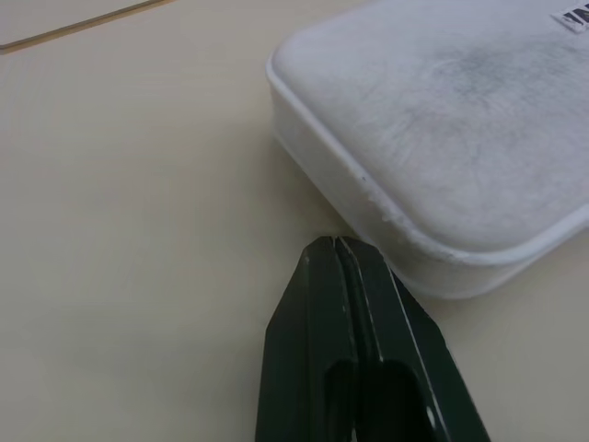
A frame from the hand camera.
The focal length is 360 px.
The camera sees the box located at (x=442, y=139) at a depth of 7.5 centimeters.
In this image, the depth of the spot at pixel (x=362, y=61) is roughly 8.8 centimeters.
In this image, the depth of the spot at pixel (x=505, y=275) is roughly 8.3 centimeters.
